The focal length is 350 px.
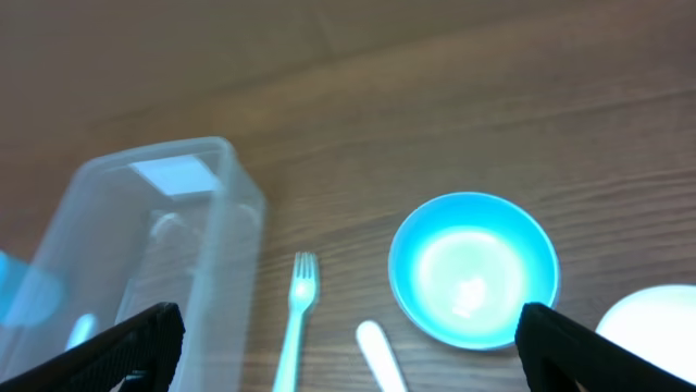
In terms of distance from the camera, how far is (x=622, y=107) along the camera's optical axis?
0.340 m

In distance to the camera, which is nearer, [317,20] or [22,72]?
[317,20]

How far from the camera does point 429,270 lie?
12.34 inches

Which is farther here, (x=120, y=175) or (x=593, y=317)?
(x=120, y=175)

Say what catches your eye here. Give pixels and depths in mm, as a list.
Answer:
- round blue bowl (475, 268): 304 mm

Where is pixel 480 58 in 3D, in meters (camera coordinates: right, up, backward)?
(0.164, 0.165, -0.425)

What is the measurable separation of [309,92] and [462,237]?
0.292m

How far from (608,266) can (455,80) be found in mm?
252

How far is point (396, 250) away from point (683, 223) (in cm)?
22.8

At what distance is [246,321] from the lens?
1.102 ft

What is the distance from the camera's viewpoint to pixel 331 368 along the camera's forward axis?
30.1 cm

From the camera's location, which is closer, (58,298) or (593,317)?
(593,317)

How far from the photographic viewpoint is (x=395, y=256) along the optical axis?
0.290 meters

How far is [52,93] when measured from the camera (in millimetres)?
531

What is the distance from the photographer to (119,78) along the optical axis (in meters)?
0.510

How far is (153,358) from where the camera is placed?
8.3 centimetres

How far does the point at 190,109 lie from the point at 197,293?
376 mm

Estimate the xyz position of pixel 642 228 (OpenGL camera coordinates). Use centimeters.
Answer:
(24.2, -2.7, -28.4)
